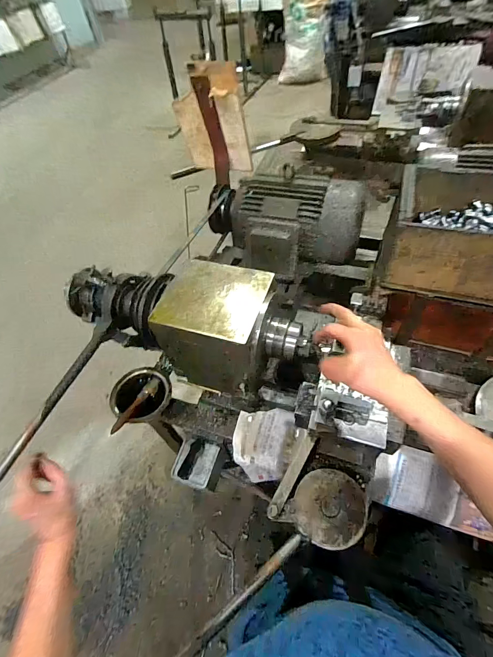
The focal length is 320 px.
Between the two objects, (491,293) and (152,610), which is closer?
(491,293)

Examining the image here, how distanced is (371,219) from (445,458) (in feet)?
3.25

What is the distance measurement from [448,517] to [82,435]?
4.623 ft

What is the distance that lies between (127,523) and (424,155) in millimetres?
1618

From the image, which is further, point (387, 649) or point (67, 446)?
point (67, 446)

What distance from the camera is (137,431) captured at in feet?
4.75

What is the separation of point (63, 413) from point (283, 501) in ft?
4.12

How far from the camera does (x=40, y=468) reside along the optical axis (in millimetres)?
465

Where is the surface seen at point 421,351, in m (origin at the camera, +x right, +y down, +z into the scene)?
(0.423, 0.056, 0.784)

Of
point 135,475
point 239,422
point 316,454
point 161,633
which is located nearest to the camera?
point 316,454

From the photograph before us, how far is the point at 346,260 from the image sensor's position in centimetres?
80.3

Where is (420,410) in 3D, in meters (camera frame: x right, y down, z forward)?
(0.195, 0.091, 0.364)

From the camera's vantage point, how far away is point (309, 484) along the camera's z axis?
478 mm

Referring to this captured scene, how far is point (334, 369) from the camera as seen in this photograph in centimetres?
40.4

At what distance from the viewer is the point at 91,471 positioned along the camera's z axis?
1401 mm

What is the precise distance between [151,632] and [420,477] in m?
1.06

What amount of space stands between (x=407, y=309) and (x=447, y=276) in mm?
130

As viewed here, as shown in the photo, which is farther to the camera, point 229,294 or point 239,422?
point 239,422

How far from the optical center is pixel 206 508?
1.23m

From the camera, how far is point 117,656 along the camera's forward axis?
1025mm

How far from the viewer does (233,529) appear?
3.964ft

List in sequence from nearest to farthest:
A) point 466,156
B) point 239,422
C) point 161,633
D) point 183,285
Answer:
point 183,285, point 239,422, point 466,156, point 161,633

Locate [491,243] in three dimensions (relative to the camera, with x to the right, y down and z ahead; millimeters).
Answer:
(412, -142, 546)
